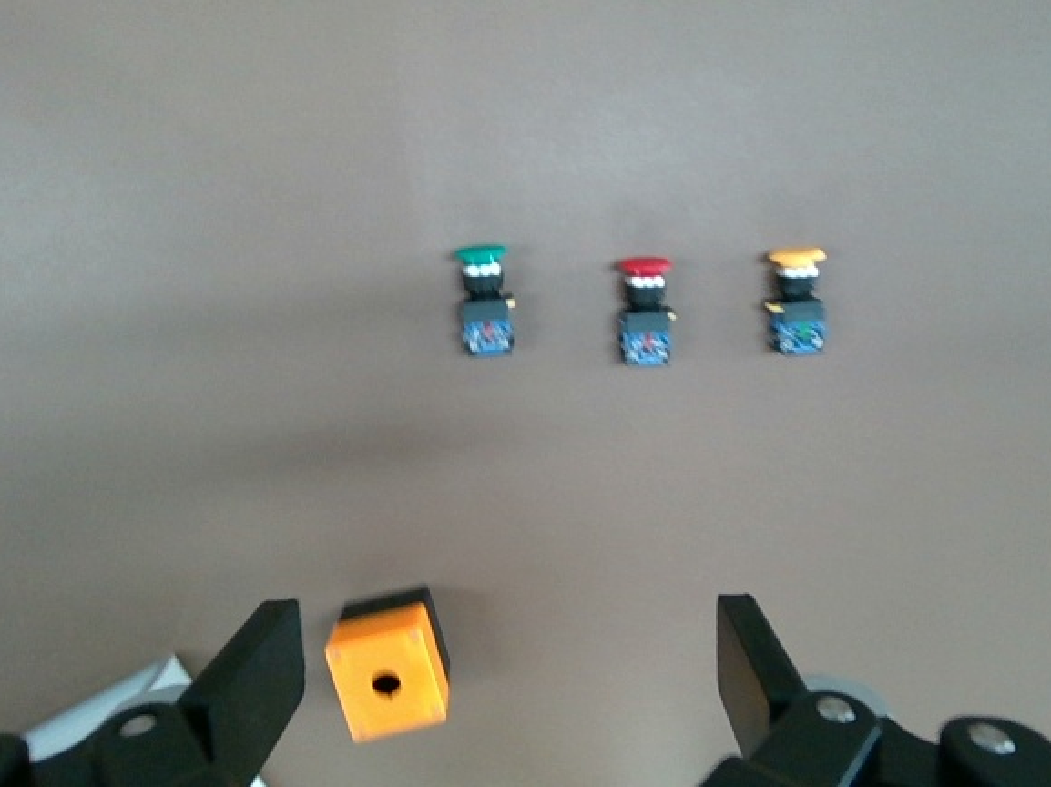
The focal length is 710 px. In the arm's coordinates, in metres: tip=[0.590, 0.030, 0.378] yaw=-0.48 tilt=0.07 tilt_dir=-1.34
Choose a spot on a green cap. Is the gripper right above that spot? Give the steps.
Green cap: pixel (485, 254)
Going straight down, the gripper lands at: (513, 351)
Offset right in the picture ≈ -0.018 m
Offset up in the picture ≈ 0.071 m
Picture right, in the arm's axes = (cos(yaw), sin(yaw)) = (cos(-0.48), sin(-0.48)) = (0.887, -0.462)
Picture up, in the arm's axes = (-sin(yaw), cos(yaw)) = (0.462, 0.887)
Move = offset right × picture right + offset up × picture up = -0.018 × (0.887, -0.462) + 0.071 × (0.462, 0.887) = (0.017, 0.071) m
Target = tip + move = (0.590, 0.030) + (0.017, 0.071) = (0.607, 0.101) m
Distance to move = √(0.017² + 0.071²) = 0.073 m
Lined up (within 0.02 m)? 0.073 ≥ 0.02, so no
